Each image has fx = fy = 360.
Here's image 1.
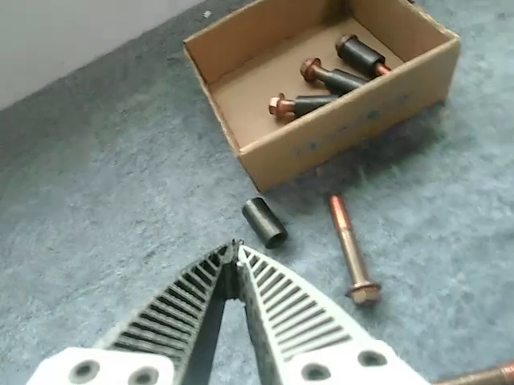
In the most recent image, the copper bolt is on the right.
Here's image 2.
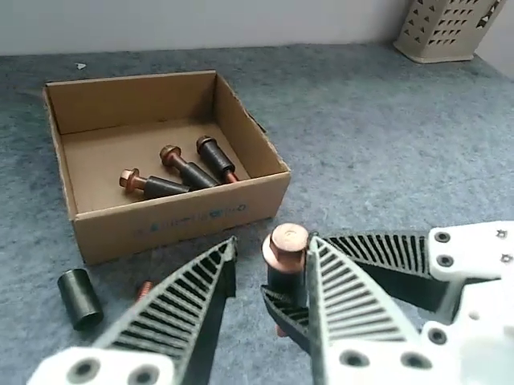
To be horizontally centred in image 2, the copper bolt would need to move right.
